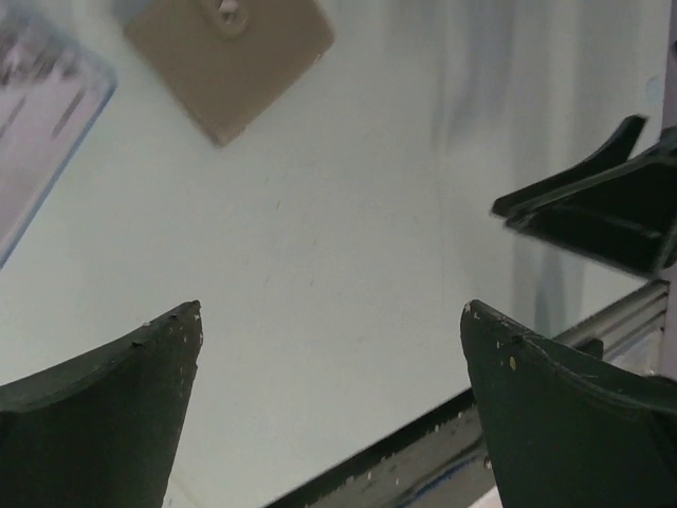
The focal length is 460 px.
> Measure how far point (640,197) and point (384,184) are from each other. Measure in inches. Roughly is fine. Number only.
7
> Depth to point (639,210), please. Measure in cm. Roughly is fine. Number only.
25
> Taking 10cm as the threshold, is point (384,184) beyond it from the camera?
Yes.
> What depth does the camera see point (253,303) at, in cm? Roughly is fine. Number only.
30
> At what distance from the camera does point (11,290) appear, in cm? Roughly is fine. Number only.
22
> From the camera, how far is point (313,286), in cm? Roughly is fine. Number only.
33
